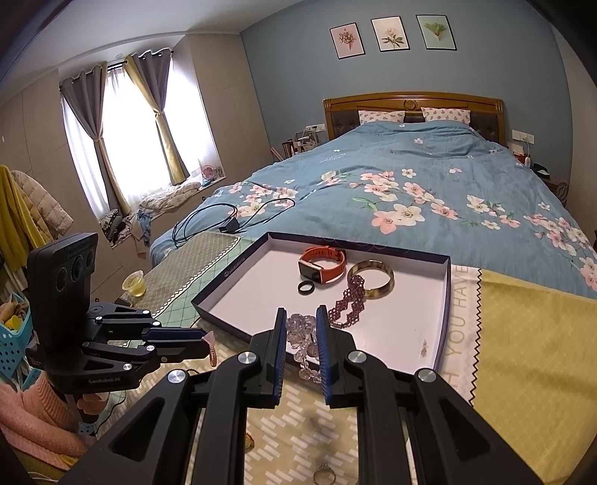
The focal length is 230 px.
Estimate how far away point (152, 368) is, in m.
0.132
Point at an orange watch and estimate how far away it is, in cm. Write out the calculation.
Pixel: (309, 270)
Endpoints: (298, 264), (345, 264)
Size in the image = 345 − 298 = 47 px
True size ≈ 6.4 cm
Distance = focal length × true size / size in the image = 230 × 6.4 / 47 = 31.3 cm
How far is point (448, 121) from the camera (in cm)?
128.1
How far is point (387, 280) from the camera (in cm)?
28.6
